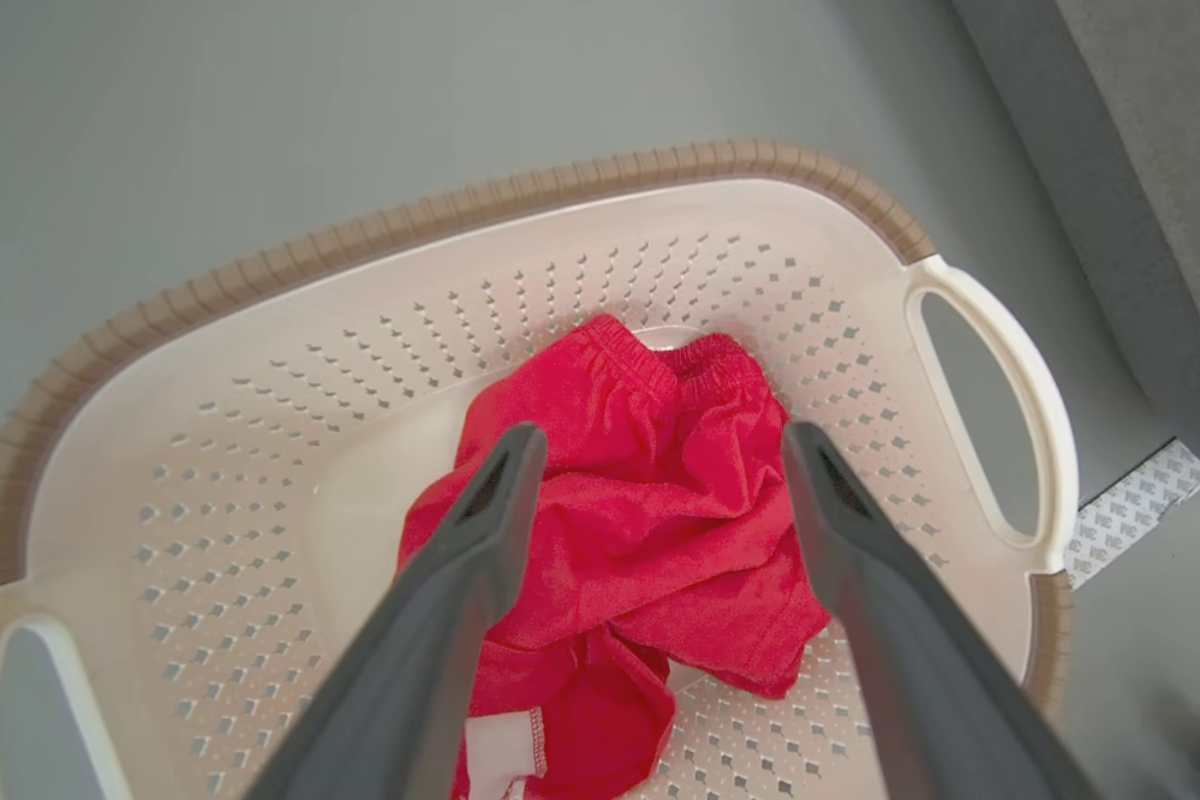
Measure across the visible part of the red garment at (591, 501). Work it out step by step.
Actual size ≈ 14.6 cm
Opposite edges: (513, 375), (692, 665)
Size in the image = √((692 − 513)² + (665 − 375)²) = 341 px
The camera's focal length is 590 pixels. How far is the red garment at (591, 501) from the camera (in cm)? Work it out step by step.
Distance = focal length × actual size / size in the image = 590 × 14.6 / 341 = 25.3 cm
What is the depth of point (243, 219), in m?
0.31
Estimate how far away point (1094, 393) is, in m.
0.41
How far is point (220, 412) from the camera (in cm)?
21.2
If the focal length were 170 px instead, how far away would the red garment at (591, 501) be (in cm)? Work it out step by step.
Distance = focal length × actual size / size in the image = 170 × 14.6 / 341 = 7.3 cm
